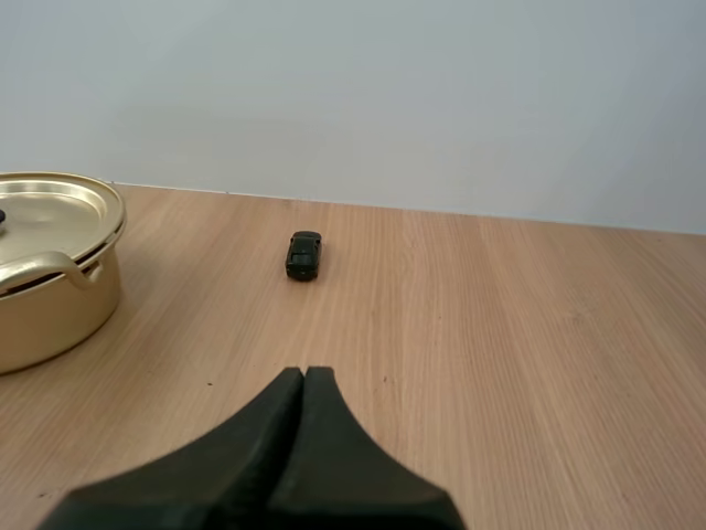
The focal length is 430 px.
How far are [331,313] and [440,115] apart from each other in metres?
0.232

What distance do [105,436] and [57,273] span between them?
0.096 metres

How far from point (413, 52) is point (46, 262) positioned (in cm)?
33.8

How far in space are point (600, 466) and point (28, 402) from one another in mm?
337

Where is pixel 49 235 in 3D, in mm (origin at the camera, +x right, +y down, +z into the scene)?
(-198, -22, 273)

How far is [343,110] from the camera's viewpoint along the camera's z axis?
1.412ft

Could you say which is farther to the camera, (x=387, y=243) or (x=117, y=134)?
(x=117, y=134)

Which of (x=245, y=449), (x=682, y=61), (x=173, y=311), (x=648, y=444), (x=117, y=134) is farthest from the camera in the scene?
(x=117, y=134)

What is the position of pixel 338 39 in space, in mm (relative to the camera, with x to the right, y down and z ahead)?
(-16, -213, 393)

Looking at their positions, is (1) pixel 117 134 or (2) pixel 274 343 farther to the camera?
(1) pixel 117 134

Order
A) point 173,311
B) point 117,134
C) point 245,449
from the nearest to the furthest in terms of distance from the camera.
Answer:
1. point 245,449
2. point 173,311
3. point 117,134

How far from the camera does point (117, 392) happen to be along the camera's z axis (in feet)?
0.863

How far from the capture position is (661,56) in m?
0.378

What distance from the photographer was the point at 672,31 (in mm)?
366

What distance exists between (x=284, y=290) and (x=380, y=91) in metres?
0.218

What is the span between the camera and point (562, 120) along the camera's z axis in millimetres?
417

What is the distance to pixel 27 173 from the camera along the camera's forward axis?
336 mm

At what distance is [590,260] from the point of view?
42.0 centimetres

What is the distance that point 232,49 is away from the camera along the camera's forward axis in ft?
1.328

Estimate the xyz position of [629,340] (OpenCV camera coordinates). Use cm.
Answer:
(21.1, 5.5, 32.6)

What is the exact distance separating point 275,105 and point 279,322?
235 millimetres

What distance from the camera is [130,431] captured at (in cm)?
24.2
